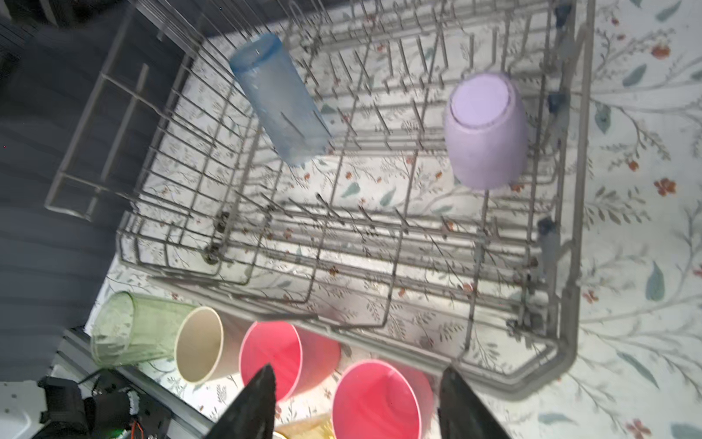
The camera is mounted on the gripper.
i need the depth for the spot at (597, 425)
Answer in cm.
About 25 cm from the camera.
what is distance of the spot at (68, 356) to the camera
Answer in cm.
That's 64 cm.
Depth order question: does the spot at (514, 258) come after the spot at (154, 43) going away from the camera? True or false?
False
